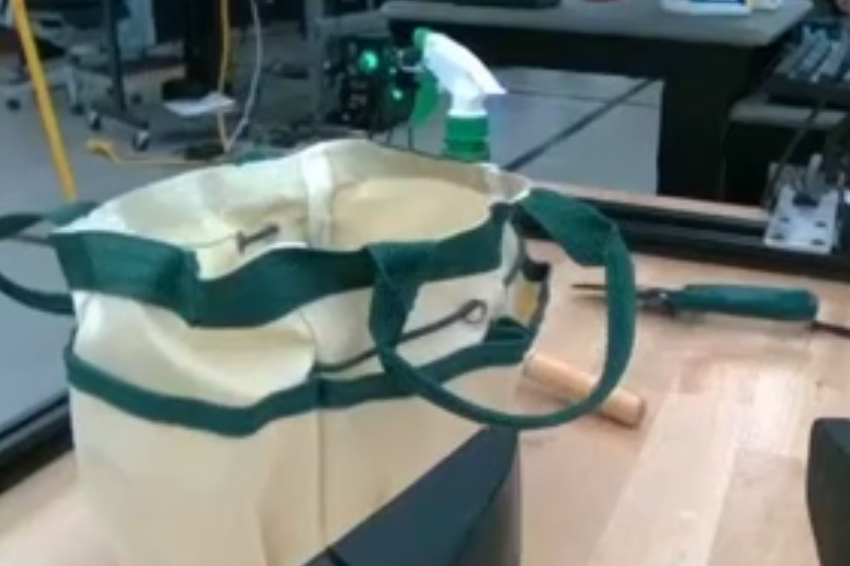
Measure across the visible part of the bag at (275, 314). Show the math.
Physical size ≈ 19.5 cm
Edges: (73, 426), (521, 179)
Size in pixels = √((521 - 73)² + (426 - 179)²) = 512 px
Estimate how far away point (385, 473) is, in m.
0.343
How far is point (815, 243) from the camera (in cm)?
75.1
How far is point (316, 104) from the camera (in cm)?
467.3
